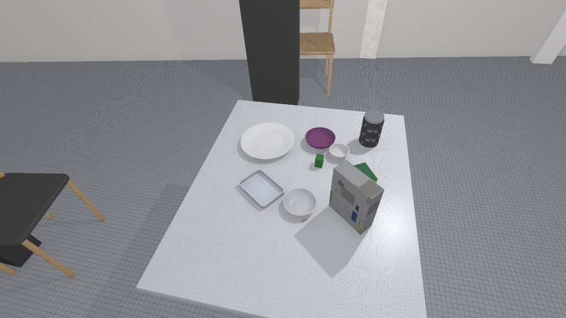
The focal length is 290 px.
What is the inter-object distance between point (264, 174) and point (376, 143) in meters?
0.509

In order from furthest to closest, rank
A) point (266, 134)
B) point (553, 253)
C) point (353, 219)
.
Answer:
point (553, 253) → point (266, 134) → point (353, 219)

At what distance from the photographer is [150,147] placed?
2.459 meters

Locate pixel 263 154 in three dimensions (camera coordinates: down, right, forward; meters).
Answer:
(-0.018, -0.087, 1.249)

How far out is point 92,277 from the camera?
1695 mm

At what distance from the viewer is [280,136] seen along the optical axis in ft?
4.370

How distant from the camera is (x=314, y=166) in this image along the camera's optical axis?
3.931ft

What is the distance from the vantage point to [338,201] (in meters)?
0.989

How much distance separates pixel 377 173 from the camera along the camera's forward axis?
1.162 m

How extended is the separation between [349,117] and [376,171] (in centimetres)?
36.1

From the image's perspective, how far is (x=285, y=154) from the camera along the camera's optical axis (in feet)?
4.115

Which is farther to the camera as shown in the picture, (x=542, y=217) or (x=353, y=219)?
(x=542, y=217)

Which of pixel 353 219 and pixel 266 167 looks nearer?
pixel 353 219

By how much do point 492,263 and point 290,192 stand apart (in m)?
1.400

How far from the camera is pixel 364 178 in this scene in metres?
0.880

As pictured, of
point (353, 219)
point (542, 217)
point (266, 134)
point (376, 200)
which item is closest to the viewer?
point (376, 200)

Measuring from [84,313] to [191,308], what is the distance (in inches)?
23.10

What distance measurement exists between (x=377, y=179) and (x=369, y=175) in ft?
0.115

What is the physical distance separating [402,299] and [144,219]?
1.712 meters

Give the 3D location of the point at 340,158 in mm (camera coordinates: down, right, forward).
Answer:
(-4, 238, 1194)

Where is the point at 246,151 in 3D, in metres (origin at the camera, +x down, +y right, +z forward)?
(-0.032, -0.161, 1.246)

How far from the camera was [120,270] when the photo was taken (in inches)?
67.71
